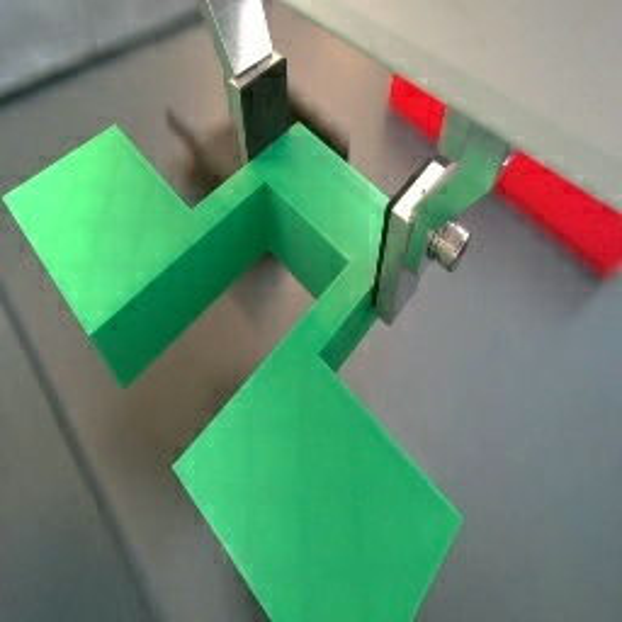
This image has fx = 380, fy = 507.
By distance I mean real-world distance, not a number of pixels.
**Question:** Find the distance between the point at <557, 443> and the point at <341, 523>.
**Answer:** 20.9 cm

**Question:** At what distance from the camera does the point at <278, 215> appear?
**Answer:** 16.3 cm

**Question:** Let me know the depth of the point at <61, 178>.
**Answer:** 15.3 cm

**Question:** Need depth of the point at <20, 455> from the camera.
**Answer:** 19.6 cm

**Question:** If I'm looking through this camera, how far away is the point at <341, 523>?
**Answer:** 10.1 cm

